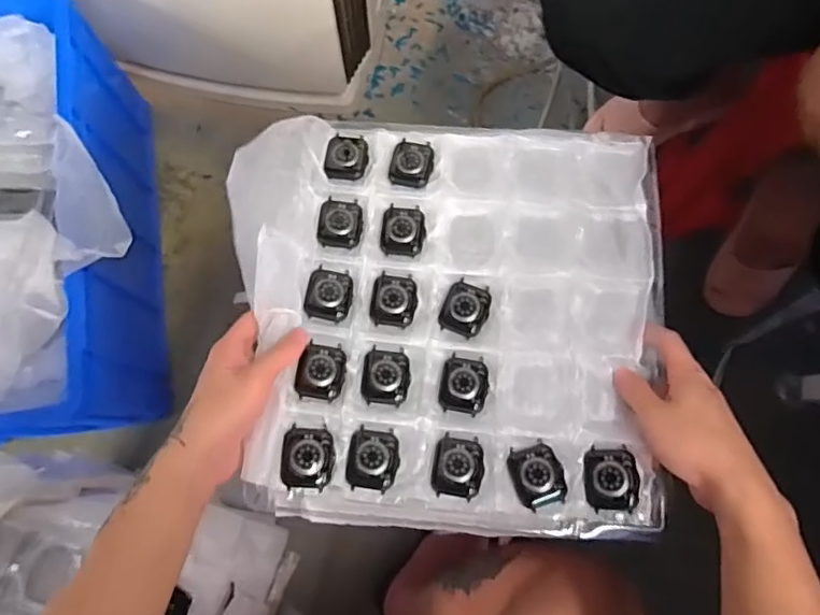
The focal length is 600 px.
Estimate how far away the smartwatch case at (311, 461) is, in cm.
45.0
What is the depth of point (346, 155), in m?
0.542
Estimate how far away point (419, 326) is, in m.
0.471
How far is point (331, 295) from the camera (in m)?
0.492
